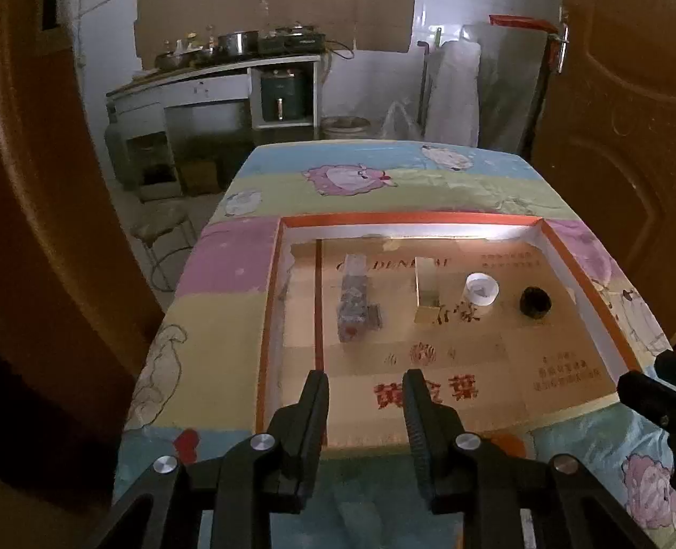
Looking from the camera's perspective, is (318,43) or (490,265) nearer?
(490,265)

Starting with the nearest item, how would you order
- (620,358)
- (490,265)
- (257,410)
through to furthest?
(257,410) < (620,358) < (490,265)

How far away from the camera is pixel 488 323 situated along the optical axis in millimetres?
255

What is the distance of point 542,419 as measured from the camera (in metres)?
0.167

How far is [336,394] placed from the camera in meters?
0.217

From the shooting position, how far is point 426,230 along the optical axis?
33.9 cm

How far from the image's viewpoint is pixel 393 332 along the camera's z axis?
0.829ft

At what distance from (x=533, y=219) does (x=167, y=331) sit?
0.399 meters

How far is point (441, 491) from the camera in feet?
0.203

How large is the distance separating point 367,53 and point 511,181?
1668mm

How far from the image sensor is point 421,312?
0.838 feet

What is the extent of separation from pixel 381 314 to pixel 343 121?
1861 mm

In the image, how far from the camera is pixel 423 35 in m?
1.586

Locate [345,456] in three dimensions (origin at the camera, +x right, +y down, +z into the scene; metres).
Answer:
(0.003, 0.107, 0.172)

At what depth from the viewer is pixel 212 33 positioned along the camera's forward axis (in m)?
1.523

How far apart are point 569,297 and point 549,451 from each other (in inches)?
6.72

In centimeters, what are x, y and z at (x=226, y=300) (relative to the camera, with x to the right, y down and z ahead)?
(-10.1, 2.2, 28.4)

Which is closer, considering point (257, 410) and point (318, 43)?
point (257, 410)

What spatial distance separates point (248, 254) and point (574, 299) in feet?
1.122

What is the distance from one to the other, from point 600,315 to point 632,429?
4.50 inches

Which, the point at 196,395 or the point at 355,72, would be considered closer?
the point at 196,395

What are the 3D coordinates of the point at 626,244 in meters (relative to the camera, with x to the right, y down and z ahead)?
(0.659, -0.082, 0.533)

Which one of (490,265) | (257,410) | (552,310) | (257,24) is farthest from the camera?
(257,24)
